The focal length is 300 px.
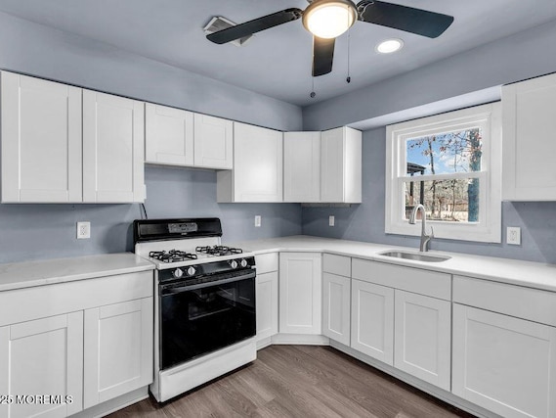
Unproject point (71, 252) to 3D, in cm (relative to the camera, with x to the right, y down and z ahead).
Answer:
(-155, 32, 230)

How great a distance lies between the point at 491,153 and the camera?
2307mm

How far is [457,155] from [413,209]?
64cm

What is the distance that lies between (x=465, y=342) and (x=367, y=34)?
2.14 meters

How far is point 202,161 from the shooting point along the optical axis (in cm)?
266

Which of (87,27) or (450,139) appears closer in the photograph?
(87,27)

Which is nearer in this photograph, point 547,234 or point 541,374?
point 541,374

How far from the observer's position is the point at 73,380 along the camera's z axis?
5.88ft

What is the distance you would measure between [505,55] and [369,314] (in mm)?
2122

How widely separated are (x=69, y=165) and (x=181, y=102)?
1.06 meters

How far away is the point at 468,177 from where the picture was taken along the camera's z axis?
2.46 m

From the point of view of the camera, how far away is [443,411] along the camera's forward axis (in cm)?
190

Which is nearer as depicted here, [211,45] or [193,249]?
[211,45]

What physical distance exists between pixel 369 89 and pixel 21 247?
3.12 m

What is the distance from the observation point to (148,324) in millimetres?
2050

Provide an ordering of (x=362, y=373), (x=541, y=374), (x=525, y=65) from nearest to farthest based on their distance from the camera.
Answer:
(x=541, y=374) → (x=525, y=65) → (x=362, y=373)

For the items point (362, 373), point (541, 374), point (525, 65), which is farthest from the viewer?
point (362, 373)

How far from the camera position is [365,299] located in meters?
2.38

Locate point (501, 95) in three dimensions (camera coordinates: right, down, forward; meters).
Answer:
(1.53, -0.78, 1.97)

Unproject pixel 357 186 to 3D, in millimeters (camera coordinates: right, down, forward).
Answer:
(866, -245, 3197)

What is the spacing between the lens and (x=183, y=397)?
6.89 ft

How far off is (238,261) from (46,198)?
4.46 feet

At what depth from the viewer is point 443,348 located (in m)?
1.92
